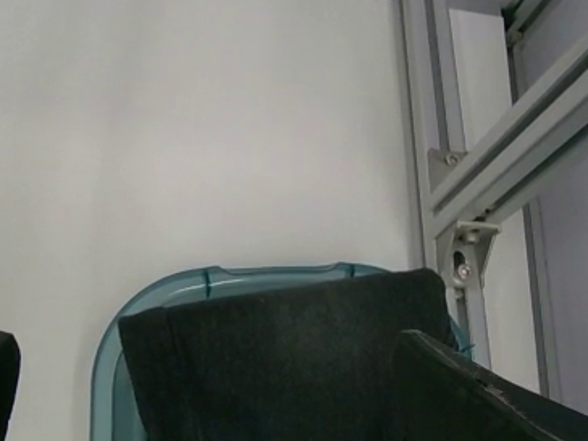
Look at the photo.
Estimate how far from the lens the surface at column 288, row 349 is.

0.367 meters

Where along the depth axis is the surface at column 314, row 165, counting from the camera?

0.567 meters

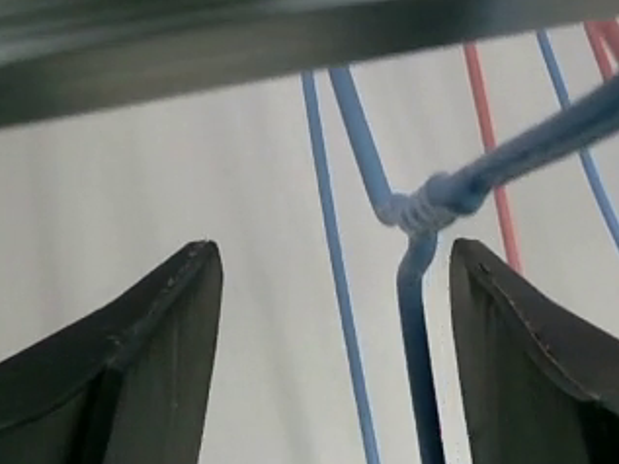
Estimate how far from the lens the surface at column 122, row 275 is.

0.524 meters

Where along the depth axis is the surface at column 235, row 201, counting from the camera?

0.546 meters

